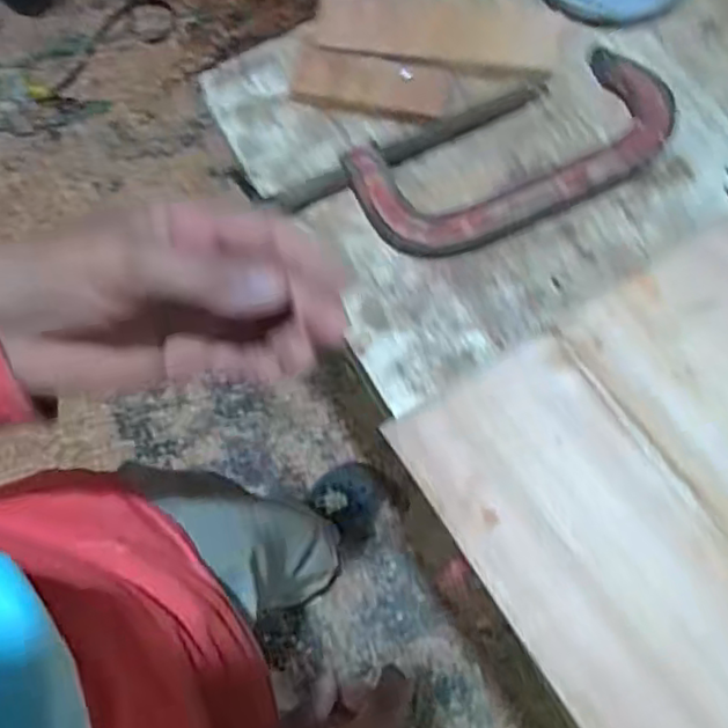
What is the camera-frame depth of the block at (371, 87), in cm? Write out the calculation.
Edge pixels: (292, 71), (449, 102)
Physical size across the line of sight: about 14.5 cm
Apparent size = sqrt((449 - 292)^2 + (102 - 71)^2) = 160 px
Focal length: about 750 px
Distance = focal length * physical size / apparent size = 750 * 14.5 / 160 = 68.0 cm
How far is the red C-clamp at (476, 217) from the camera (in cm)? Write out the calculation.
Edge pixels: (282, 210), (639, 62)
Physical size across the line of sight: about 33.4 cm
Apparent size = sqrt((639 - 282)^2 + (210 - 62)^2) = 386 px
Distance = focal length * physical size / apparent size = 750 * 33.4 / 386 = 64.9 cm
